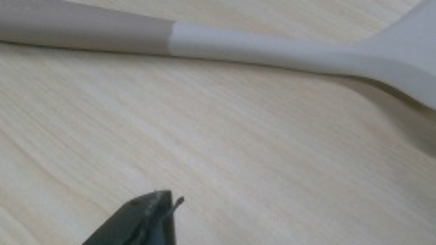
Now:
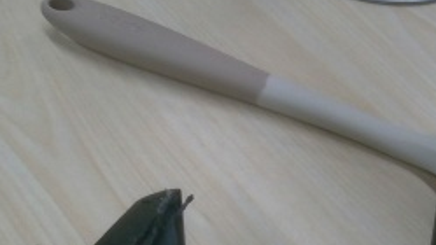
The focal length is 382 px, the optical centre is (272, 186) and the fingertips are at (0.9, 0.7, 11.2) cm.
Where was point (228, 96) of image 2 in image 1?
[140, 54]
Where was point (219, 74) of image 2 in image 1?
[125, 32]
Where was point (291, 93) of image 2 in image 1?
[199, 35]
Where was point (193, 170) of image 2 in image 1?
[118, 129]
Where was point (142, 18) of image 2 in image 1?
out of view
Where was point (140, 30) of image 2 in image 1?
[36, 8]
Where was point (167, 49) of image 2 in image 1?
[67, 21]
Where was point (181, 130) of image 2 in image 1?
[99, 95]
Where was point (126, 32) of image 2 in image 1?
[22, 12]
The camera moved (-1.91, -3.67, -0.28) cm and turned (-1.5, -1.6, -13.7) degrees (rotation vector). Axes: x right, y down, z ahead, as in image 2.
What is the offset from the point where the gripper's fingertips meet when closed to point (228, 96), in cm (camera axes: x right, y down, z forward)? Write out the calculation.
Match in image 1: (140, 54)
Lens distortion: small
Without the rotation = (140, 54) rotated by (1.5, 1.6, 13.7) degrees = (187, 17)
Shift in y = 17 - 96 = -79 px
Pixels from centre = 17 - 186 = -169 px
Depth = (focal length * move down - pixels from centre * move ahead) / shift = (382 * (-3.67) - (-169) * (-0.28)) / (-79) = (-1401.94 - 47.32) / (-79) = -1449.26 / (-79) = 18.3 cm
Right of the camera = (x - centre x) * depth / focal length = (228 - 272) * 18.3 / 382 = -2.1 cm
Down from the camera = (y - centre y) * depth / focal length = (96 - 186) * 18.3 / 382 = -4.3 cm
Offset = (right, down, depth) - fingertips = (-2.1, -4.3, 18.3) - (0.9, 0.7, 11.2) = (-3.0, -5.0, 7.1) cm
Would closing now pinch that exact spot? no
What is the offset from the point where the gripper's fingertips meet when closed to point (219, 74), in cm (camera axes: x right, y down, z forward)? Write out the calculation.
Match in image 1: (125, 32)
Lens distortion: small
Without the rotation = (125, 32) rotated by (1.5, 1.6, 13.7) degrees = (177, -8)
Shift in y = -8 - 74 = -82 px
Pixels from centre = -8 - 186 = -194 px
Depth = (focal length * move down - pixels from centre * move ahead) / shift = (382 * (-3.67) - (-194) * (-0.28)) / (-82) = (-1401.94 - 54.32) / (-82) = -1456.26 / (-82) = 17.8 cm
Right of the camera = (x - centre x) * depth / focal length = (219 - 272) * 17.8 / 382 = -2.5 cm
Down from the camera = (y - centre y) * depth / focal length = (74 - 186) * 17.8 / 382 = -5.2 cm
Offset = (right, down, depth) - fingertips = (-2.5, -5.2, 17.8) - (0.9, 0.7, 11.2) = (-3.4, -5.9, 6.6) cm
Would closing now pinch that exact spot? no
